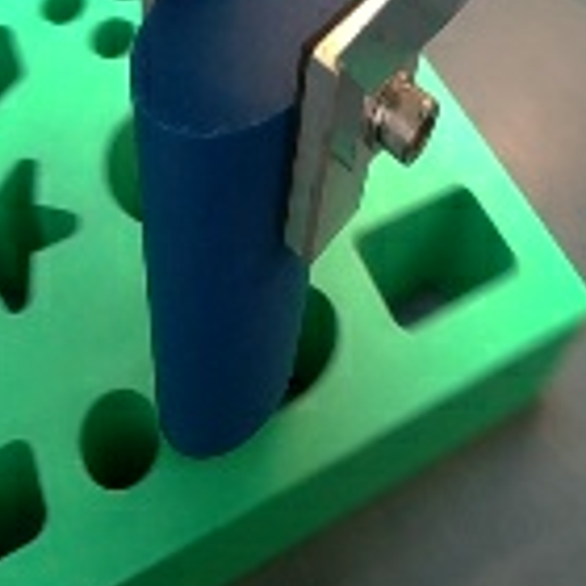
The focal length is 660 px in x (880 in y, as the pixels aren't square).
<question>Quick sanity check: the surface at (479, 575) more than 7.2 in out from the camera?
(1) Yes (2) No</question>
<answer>(1) Yes</answer>
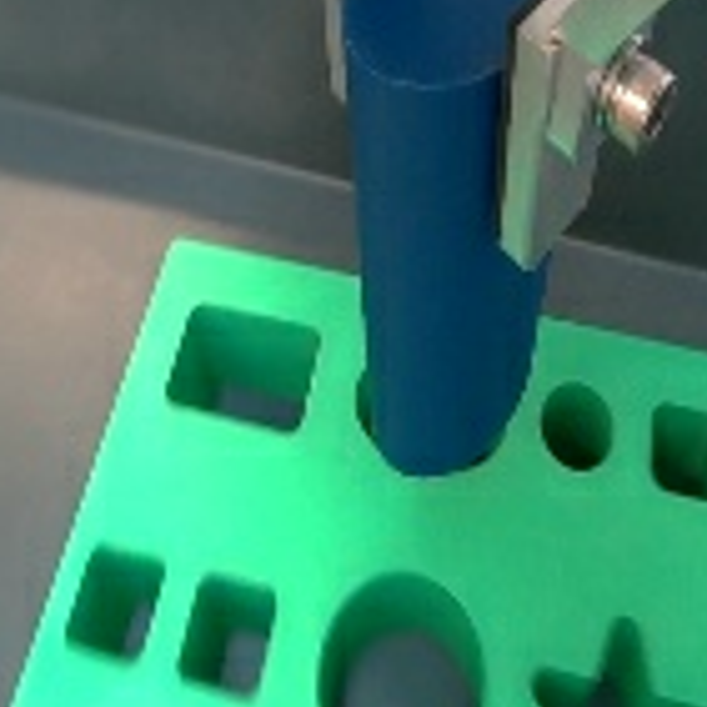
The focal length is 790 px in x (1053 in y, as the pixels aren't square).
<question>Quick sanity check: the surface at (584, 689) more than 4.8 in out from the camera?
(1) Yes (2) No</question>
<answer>(1) Yes</answer>
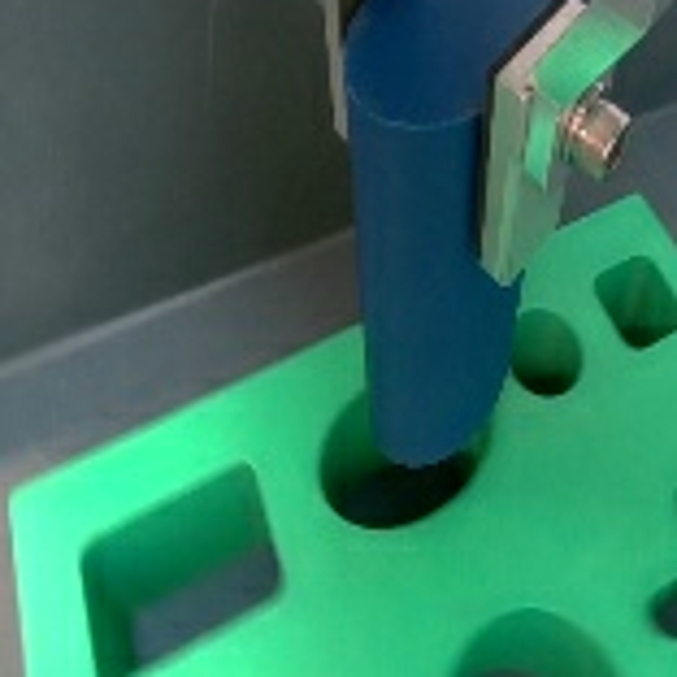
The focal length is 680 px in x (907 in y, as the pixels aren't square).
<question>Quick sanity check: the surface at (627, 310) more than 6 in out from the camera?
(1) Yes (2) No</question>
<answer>(1) Yes</answer>
